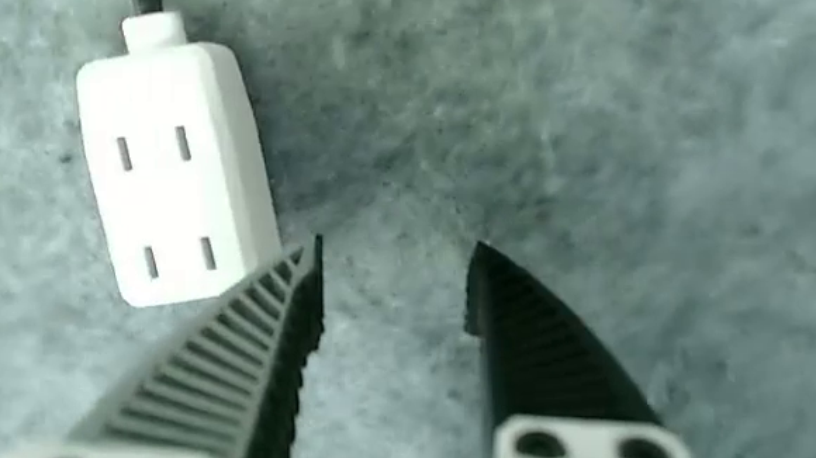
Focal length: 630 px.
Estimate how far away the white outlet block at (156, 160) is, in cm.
12.1
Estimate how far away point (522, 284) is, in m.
0.113
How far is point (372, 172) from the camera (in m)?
0.136
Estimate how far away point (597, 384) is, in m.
0.087
